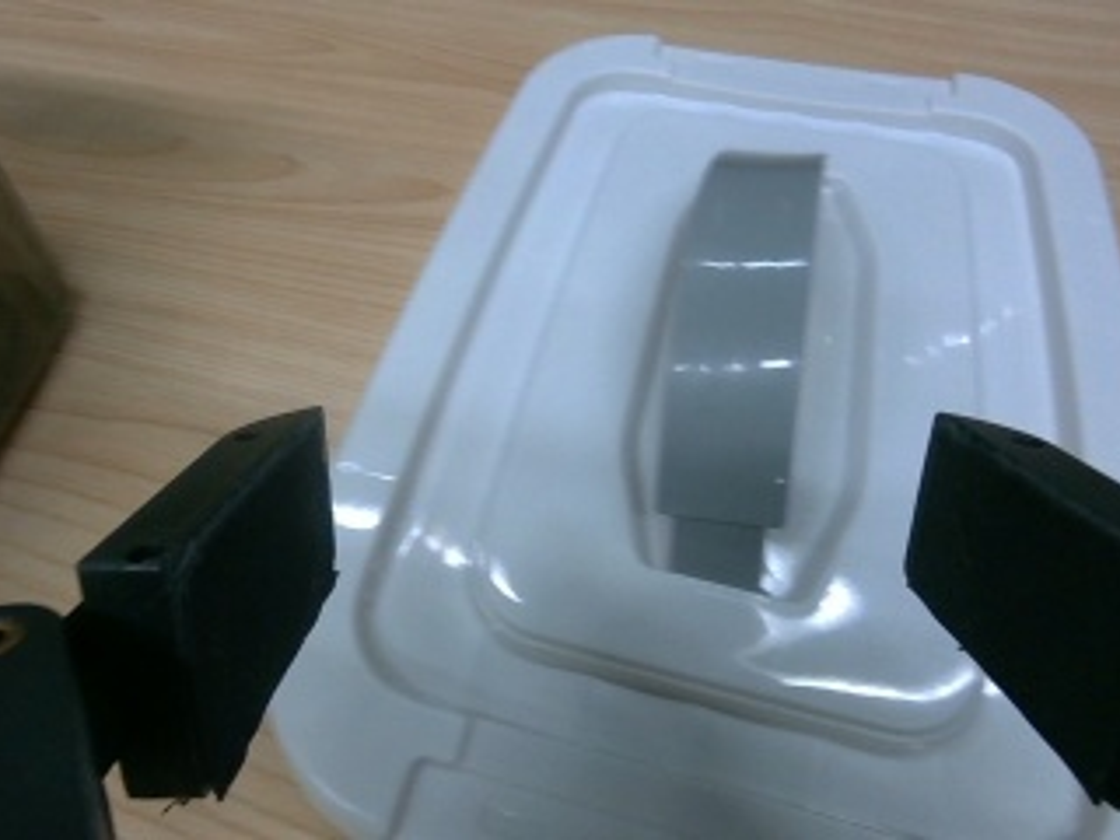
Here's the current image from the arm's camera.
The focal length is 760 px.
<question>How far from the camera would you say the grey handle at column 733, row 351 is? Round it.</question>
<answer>Approx. 14 cm</answer>
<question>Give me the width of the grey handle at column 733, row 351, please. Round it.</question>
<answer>Approx. 3 cm</answer>
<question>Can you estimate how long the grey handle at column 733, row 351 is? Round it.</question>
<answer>Approx. 9 cm</answer>
